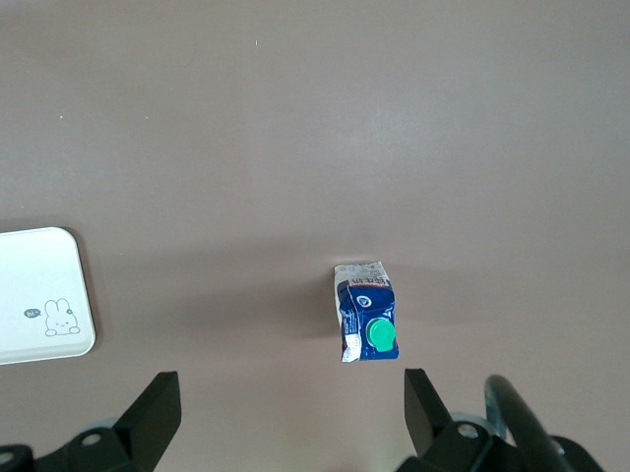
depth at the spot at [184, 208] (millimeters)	605
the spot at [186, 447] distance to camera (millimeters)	665
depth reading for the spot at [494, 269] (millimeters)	611
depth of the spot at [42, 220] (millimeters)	612
